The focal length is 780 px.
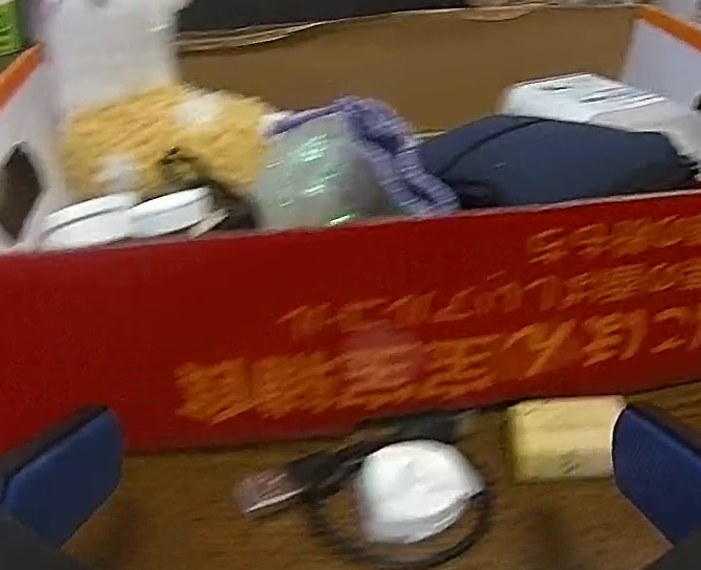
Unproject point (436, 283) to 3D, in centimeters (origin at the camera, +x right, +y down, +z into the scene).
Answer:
(2.1, 0.0, 19.6)

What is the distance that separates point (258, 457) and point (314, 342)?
4.3 cm

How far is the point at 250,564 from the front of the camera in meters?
0.189

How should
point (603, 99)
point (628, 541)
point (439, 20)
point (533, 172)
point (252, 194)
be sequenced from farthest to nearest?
point (439, 20), point (603, 99), point (252, 194), point (533, 172), point (628, 541)

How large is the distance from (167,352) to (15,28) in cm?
59.1

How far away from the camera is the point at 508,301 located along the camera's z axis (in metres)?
0.202

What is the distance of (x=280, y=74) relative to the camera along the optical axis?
15.43 inches

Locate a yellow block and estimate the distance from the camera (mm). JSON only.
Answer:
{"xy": [559, 439], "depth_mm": 204}

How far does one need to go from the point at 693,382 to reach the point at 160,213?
0.194m

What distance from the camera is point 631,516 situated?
0.193m

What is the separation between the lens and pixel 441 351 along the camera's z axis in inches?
8.22

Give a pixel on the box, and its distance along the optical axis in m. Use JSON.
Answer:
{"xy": [480, 343], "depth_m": 0.209}

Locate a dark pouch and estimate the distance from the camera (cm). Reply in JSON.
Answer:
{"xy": [565, 167], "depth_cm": 24.0}

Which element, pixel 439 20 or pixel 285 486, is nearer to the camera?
pixel 285 486

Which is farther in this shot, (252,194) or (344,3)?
(344,3)

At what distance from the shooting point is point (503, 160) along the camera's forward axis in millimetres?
260

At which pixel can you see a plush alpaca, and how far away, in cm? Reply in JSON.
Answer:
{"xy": [125, 82], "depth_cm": 31.1}

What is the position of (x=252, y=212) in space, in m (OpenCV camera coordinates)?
(-0.037, -0.027, 0.289)

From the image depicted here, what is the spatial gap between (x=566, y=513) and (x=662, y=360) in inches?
2.36

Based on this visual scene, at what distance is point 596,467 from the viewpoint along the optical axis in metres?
0.203

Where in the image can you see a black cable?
[327, 469]

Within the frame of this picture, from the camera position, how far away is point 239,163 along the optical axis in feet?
0.995
